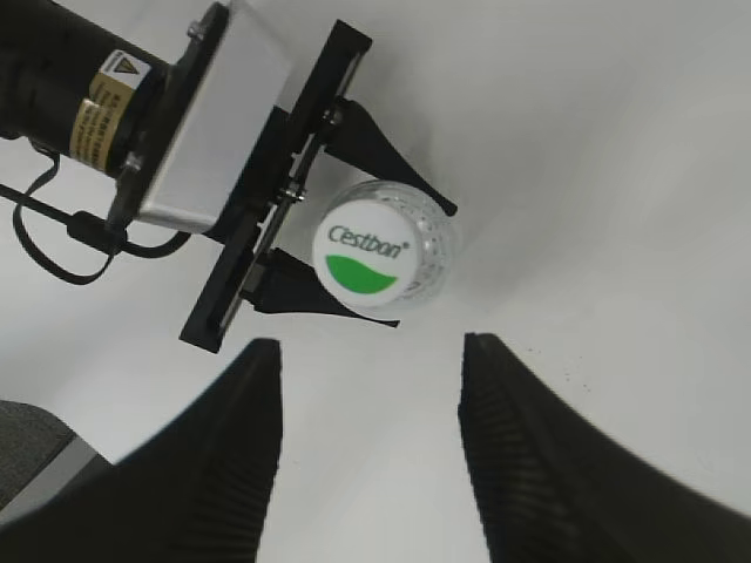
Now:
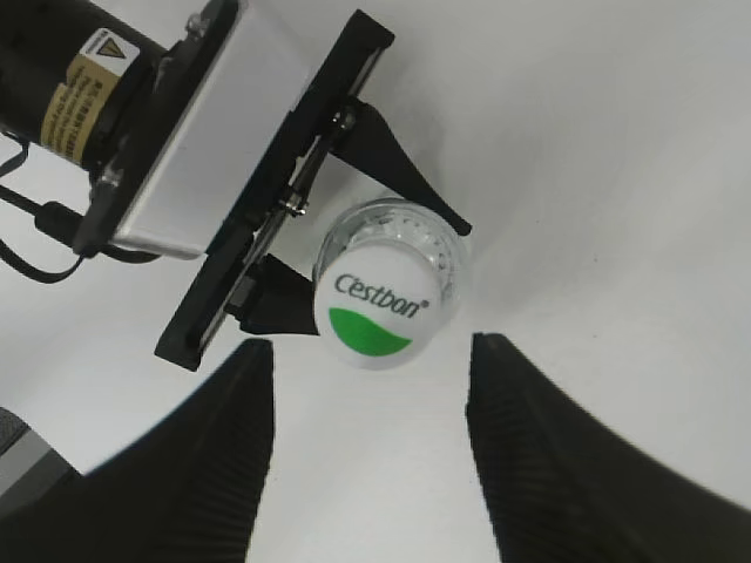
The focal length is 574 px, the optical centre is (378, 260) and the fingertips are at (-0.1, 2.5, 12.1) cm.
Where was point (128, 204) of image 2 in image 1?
[149, 182]
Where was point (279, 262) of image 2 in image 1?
[287, 254]
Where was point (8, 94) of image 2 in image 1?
[40, 112]
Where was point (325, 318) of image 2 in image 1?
[324, 266]
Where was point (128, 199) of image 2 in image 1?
[149, 178]
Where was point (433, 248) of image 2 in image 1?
[427, 232]
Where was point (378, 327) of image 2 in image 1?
[368, 269]
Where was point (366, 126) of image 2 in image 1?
[353, 120]
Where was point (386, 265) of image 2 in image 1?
[370, 217]
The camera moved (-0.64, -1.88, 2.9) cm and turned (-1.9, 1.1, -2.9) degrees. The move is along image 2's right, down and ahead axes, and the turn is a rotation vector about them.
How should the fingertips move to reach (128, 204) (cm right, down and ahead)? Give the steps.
Match in image 1: (149, 182)
Lens distortion: small
With the camera's turn undone = (149, 182) rotated by (1.9, -1.1, 2.9) degrees = (140, 150)
Disparity in y = 150 - 204 = -54 px
Pixels from centre = 150 - 260 = -110 px
Depth = (focal length × move down - pixels from centre × move ahead) / disparity = (574 × (-1.88) - (-110) × 2.9) / (-54) = (-1079.12 - (-319)) / (-54) = -760.12 / (-54) = 14.1 cm
Right of the camera = (x - centre x) × depth / focal length = (128 - 378) × 14.1 / 574 = -6.1 cm
Down from the camera = (y - centre y) × depth / focal length = (204 - 260) × 14.1 / 574 = -1.4 cm
From the fingertips = (right, down, depth) - fingertips = (-6.1, -1.4, 14.1) - (-0.1, 2.5, 12.1) = (-6.0, -3.9, 2.0) cm
Between the fingers? no
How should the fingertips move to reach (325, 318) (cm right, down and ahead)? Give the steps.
Match in image 1: (324, 266)
Lens distortion: small
With the camera's turn undone = (324, 266) rotated by (1.9, -1.1, 2.9) degrees = (313, 244)
Disparity in y = 244 - 318 = -74 px
Pixels from centre = 244 - 260 = -16 px
Depth = (focal length × move down - pixels from centre × move ahead) / disparity = (574 × (-1.88) - (-16) × 2.9) / (-74) = (-1079.12 - (-46.4)) / (-74) = -1032.72 / (-74) = 14.0 cm
Right of the camera = (x - centre x) × depth / focal length = (325 - 378) × 14.0 / 574 = -1.3 cm
Down from the camera = (y - centre y) × depth / focal length = (318 - 260) × 14.0 / 574 = 1.4 cm
From the fingertips = (right, down, depth) - fingertips = (-1.3, 1.4, 14.0) - (-0.1, 2.5, 12.1) = (-1.2, -1.1, 1.9) cm
Between the fingers? no
